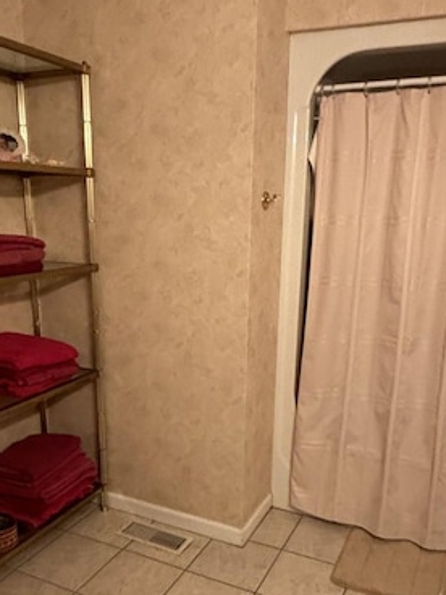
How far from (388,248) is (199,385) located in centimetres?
87

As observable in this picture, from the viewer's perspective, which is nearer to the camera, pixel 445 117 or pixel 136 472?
pixel 445 117

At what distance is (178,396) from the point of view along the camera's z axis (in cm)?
214

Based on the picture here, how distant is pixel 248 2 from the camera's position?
1856 millimetres

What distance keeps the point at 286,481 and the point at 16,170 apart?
1.62m

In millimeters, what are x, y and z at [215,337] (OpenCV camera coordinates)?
(-26, 160, 2041)

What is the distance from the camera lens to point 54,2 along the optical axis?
7.14 ft

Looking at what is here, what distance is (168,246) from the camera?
208 centimetres

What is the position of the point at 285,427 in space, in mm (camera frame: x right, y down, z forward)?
(267, 570, 2322)

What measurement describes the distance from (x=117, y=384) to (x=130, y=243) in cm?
58

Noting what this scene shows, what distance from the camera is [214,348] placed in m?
2.05

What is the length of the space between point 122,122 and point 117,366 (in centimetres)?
93

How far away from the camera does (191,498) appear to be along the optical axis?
7.19ft

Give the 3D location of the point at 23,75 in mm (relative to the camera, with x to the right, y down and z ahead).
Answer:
(-782, -853, 2267)

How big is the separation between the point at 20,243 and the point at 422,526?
1.82 metres

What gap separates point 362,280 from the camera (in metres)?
2.09

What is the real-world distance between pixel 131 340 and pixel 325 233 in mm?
860

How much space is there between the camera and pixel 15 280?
1.81 metres

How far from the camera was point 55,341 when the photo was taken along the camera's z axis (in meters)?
2.08

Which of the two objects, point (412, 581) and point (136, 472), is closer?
point (412, 581)
